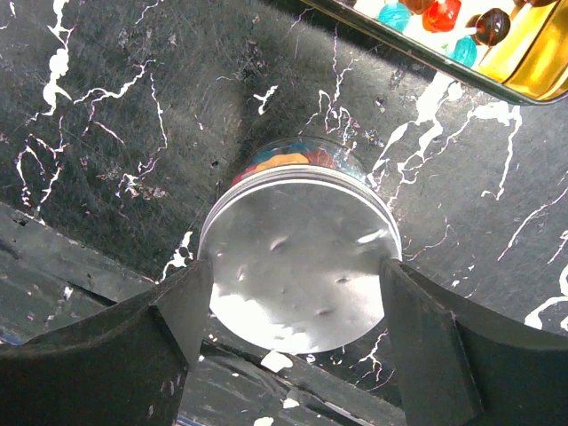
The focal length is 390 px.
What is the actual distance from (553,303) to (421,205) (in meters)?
0.111

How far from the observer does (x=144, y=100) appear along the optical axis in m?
0.196

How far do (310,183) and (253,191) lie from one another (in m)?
0.021

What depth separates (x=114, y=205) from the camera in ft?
0.723

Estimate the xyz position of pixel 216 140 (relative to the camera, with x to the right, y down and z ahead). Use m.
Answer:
(-0.034, -0.037, 0.201)

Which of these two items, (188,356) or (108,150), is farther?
(108,150)

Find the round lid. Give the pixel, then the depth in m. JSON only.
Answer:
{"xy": [300, 240], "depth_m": 0.146}

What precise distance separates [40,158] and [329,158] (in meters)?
0.157

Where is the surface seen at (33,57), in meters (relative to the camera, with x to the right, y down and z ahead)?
(-0.121, -0.075, 0.191)

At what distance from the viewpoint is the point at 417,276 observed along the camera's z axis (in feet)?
0.391

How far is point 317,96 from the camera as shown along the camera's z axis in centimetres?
18.9

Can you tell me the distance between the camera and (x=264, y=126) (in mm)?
196

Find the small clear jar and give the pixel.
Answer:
[297,158]

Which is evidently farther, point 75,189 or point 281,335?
point 75,189

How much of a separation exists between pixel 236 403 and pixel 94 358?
244 mm

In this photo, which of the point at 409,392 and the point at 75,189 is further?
the point at 75,189

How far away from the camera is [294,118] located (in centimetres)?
19.4

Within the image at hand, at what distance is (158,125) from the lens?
0.657ft

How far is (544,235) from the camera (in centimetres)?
21.0

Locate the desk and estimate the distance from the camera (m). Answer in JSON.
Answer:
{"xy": [58, 106], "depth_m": 0.200}
